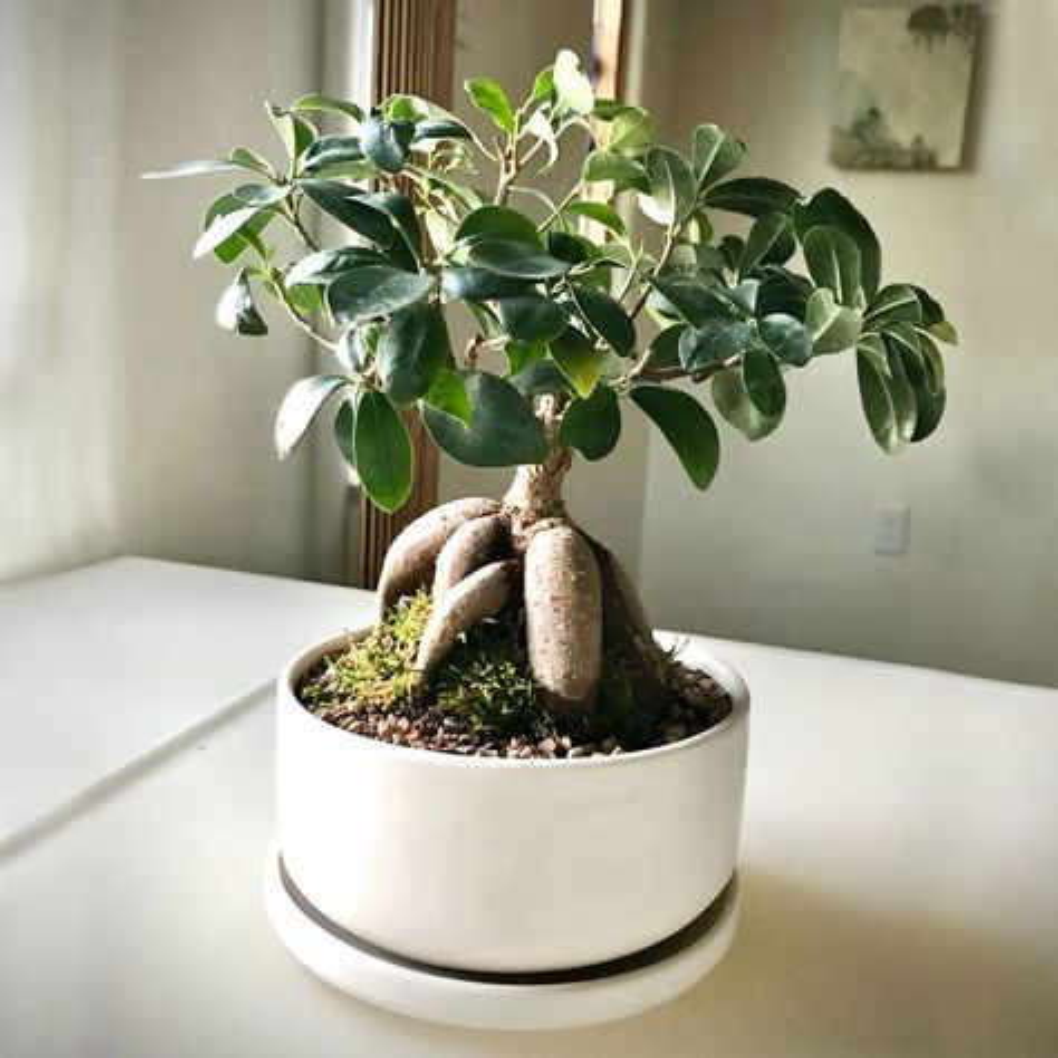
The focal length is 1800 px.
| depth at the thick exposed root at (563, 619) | 69.4 cm |
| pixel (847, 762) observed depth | 98.2 cm |
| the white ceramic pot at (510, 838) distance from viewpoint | 65.1 cm |
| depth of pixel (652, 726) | 70.8 cm |
